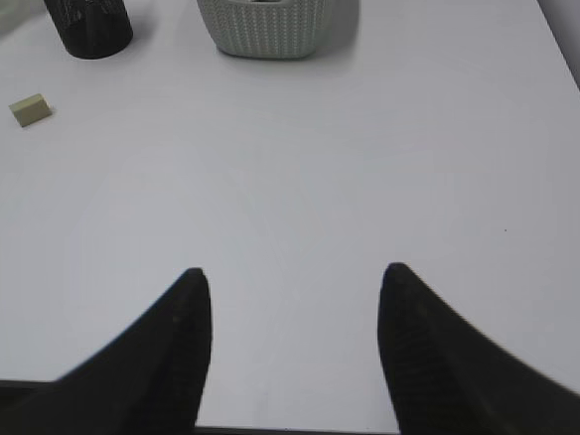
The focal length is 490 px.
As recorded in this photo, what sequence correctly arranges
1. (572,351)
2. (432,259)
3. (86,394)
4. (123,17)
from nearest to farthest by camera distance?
(86,394) < (572,351) < (432,259) < (123,17)

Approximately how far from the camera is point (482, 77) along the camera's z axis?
1.622 feet

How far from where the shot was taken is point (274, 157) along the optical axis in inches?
17.32

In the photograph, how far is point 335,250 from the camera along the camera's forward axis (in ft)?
1.24

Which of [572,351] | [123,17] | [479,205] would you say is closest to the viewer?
[572,351]

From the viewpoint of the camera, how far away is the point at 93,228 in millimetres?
400

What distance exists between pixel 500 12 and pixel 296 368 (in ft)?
1.57

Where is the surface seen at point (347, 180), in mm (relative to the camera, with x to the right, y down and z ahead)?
(50, -32, 420)

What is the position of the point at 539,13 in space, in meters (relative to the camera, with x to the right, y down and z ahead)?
(0.290, -0.237, 0.557)

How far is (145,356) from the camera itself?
0.08 m

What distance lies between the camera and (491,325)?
0.34 metres

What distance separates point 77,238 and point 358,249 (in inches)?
8.75

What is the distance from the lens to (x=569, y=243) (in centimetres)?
37.3

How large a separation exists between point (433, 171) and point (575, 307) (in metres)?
0.15

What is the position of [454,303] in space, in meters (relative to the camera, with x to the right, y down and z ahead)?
(0.117, 0.061, 0.348)

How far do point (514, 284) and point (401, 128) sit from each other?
0.580 feet

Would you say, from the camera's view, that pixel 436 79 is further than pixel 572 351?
Yes

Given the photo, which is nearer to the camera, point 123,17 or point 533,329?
point 533,329

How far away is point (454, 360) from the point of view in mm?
79

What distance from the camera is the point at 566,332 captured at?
33.3 cm

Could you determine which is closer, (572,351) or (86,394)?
(86,394)

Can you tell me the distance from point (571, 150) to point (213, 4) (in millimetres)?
364

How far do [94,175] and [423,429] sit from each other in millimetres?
404
